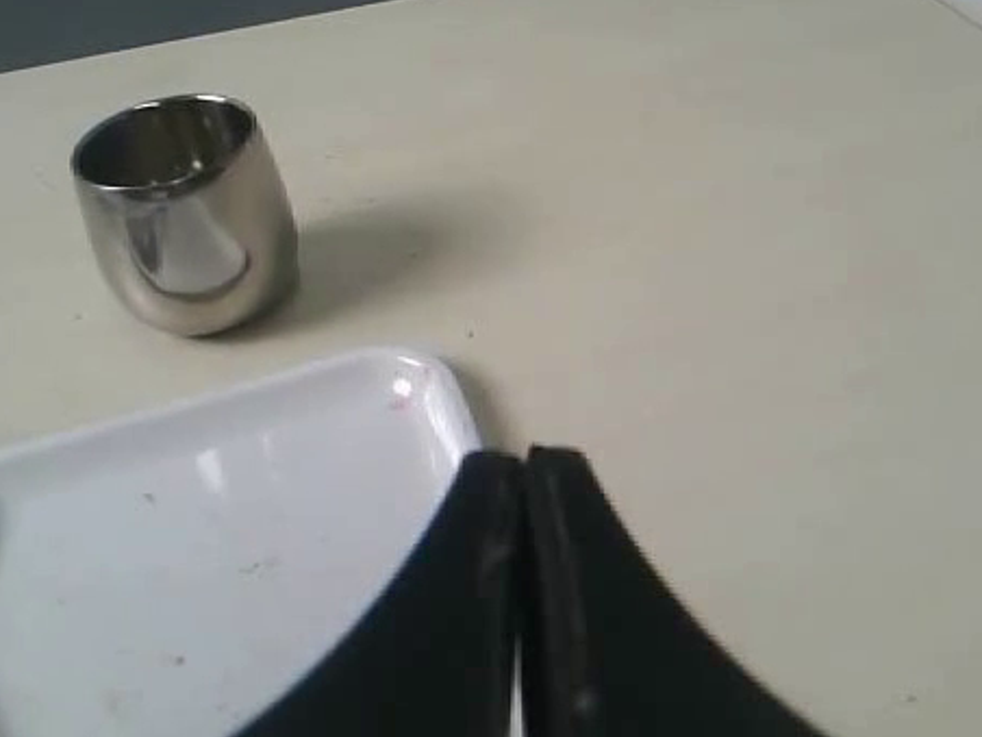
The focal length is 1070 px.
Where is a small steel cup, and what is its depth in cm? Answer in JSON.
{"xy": [179, 188], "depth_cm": 36.7}
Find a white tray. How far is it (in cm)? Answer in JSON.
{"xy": [159, 566], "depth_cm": 32.7}
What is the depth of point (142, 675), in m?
0.297
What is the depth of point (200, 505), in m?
0.344
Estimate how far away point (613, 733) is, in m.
0.066
